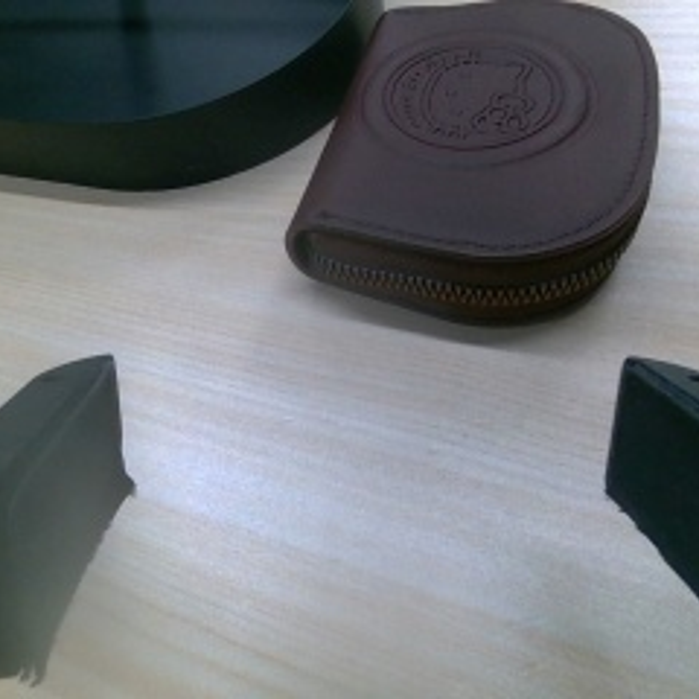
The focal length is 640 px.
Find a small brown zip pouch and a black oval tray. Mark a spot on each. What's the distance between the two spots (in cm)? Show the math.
Small brown zip pouch: at (473, 202), depth ≈ 15.3 cm
Black oval tray: at (100, 94), depth ≈ 25.1 cm
Gap in the image plane ≈ 13.9 cm
Depth gap = 25.1 - 15.3 = 9.8 cm
Total distance = √(gap in the image plane² + depth gap²) = √(13.9² + 9.8²) = 17.0 cm
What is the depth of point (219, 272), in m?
0.192
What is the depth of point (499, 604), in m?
0.130
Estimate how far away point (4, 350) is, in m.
0.192
